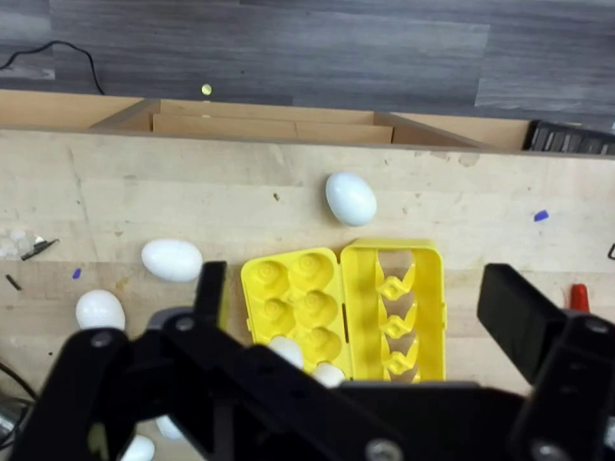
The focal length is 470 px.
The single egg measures 0.05 m across.
